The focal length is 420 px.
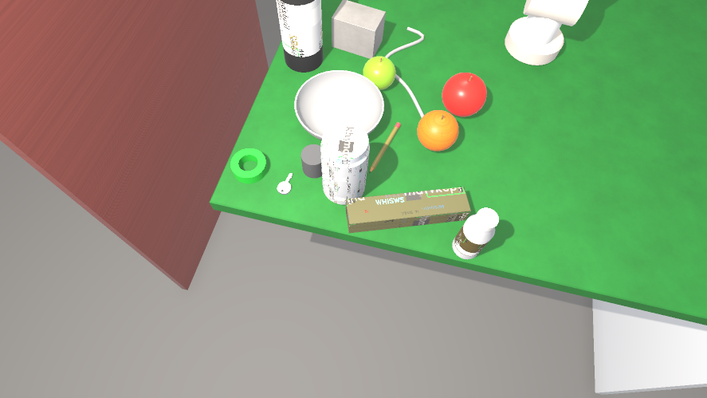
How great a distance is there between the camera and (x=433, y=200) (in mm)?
654

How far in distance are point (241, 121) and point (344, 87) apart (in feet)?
2.711

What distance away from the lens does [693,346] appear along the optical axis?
0.949 meters

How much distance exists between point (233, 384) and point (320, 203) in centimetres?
84.4

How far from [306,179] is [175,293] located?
90.1 cm

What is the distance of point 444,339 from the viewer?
1334 millimetres

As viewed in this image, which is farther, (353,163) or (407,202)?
(407,202)

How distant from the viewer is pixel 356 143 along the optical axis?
1.885ft

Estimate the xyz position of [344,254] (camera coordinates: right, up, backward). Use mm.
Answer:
(-31, -193, -1451)

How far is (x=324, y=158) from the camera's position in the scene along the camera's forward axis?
585 millimetres

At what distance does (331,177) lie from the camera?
0.613 metres

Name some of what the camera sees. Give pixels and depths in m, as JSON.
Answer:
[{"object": "cylinder", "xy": [312, 161], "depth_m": 0.671}, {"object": "bottle", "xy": [475, 234], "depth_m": 0.579}, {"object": "box", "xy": [406, 209], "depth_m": 0.645}, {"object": "jar", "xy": [344, 161], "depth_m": 0.568}]

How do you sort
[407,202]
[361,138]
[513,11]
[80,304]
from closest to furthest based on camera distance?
[361,138], [407,202], [513,11], [80,304]

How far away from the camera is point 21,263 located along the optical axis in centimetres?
139.6

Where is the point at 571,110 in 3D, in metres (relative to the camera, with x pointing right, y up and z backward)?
(0.412, 0.168, -0.794)

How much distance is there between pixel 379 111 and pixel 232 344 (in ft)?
3.052

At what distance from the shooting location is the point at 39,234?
4.741ft

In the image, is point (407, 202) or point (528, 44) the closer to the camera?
point (407, 202)
